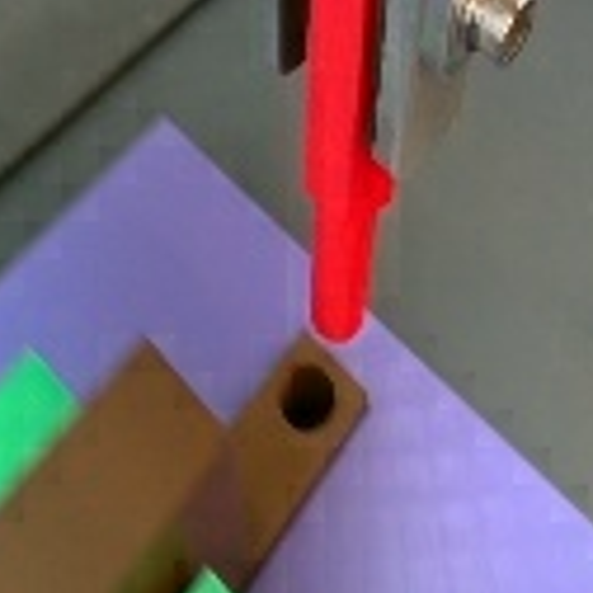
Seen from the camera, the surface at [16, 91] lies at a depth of 365 millimetres.
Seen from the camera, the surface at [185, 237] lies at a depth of 290 millimetres.
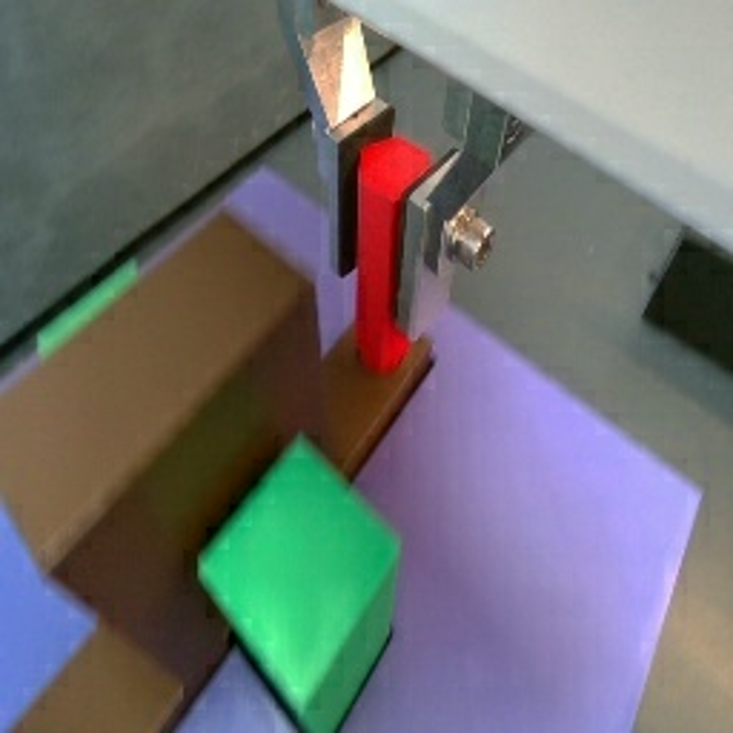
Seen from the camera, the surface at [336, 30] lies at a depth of 122 millimetres.
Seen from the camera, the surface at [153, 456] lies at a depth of 75 millimetres.
